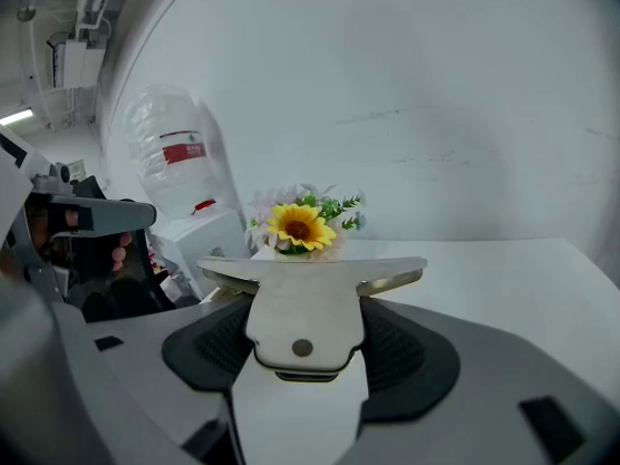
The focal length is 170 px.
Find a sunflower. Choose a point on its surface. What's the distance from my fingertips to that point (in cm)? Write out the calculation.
Where the fingertips would meet: at (297, 294), depth: about 10.7 cm
Sunflower: at (299, 225), depth: about 23.6 cm
Ahead = object depth - fingertip depth = 23.6 - 10.7 = 12.9 cm
Right of the fingertips: about -0.5 cm
Down from the fingertips: about -3.8 cm
Straight-line distance = sqrt(ahead^2 + right^2 + down^2) = sqrt(12.9^2 + (-0.5)^2 + (-3.8)^2) = 13.5 cm
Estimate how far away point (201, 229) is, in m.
0.515
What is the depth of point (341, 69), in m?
0.341
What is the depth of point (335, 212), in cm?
27.7
